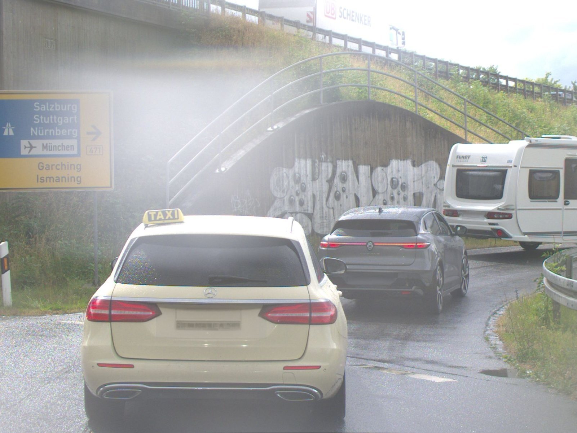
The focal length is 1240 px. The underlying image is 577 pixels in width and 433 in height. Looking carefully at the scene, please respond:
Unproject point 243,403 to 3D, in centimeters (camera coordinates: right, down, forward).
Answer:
(-28, 115, 770)

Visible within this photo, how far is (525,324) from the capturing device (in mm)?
14867

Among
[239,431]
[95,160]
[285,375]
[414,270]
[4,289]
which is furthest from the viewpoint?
[95,160]

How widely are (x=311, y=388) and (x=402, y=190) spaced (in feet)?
78.9

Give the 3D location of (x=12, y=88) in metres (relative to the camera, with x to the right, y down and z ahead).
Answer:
(-6.12, -2.82, 27.43)

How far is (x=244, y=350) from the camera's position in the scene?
778 centimetres

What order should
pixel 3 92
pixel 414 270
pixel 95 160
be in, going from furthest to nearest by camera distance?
pixel 3 92 > pixel 95 160 > pixel 414 270

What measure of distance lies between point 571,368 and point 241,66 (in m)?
21.8

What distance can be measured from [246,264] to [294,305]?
403mm

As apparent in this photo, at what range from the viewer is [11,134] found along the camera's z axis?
22157 mm

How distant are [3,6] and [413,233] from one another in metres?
14.1

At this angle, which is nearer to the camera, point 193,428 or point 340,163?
point 193,428

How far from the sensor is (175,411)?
7773mm

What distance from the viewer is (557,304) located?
15.2 metres

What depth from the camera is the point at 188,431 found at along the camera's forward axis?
8.19 metres

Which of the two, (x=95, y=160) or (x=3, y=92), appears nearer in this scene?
(x=95, y=160)

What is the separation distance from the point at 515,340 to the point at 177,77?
19252 mm

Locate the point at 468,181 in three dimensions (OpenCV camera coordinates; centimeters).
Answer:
(410, -78, 2802)

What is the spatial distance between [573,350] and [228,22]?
2346 centimetres

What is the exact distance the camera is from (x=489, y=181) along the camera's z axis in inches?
1084

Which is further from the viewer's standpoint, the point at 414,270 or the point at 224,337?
the point at 414,270

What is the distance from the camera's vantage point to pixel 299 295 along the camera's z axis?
7835mm

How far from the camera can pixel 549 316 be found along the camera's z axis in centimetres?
1529
